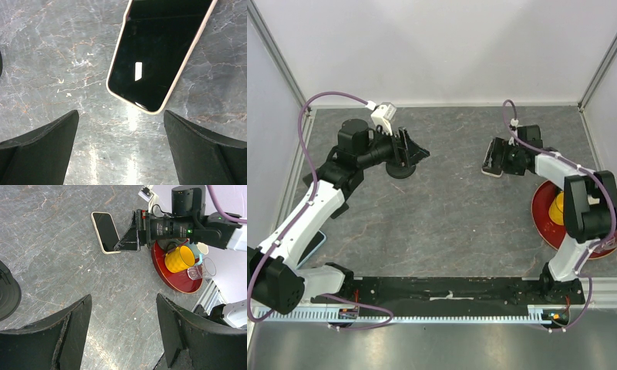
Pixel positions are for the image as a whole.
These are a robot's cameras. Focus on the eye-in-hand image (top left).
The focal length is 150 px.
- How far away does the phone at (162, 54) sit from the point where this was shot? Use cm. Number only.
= 15.1
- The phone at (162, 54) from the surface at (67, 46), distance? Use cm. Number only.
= 13.7
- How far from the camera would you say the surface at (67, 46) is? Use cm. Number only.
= 21.3
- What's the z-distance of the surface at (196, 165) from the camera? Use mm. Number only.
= 84
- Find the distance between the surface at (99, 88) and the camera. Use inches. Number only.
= 8.2
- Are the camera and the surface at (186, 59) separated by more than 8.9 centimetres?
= Yes.
